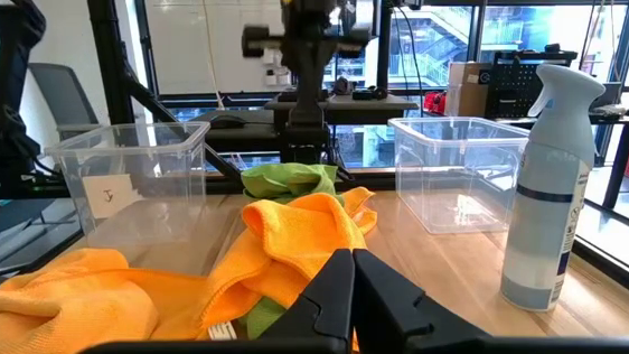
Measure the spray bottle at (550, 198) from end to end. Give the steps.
Actual size ≈ 23.9 cm
Edges: (532, 310), (572, 70)
Apparent size = √((572 − 532)² + (310 − 70)²) = 243 px
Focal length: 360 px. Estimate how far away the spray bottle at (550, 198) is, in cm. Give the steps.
Distance = focal length × actual size ÷ apparent size = 360 × 23.9 ÷ 243 = 35.4 cm
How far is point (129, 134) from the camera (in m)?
0.665
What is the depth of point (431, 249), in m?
0.522
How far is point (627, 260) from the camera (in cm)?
45.4
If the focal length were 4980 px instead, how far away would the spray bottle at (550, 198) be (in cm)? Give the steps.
Distance = focal length × actual size ÷ apparent size = 4980 × 23.9 ÷ 243 = 489.8 cm
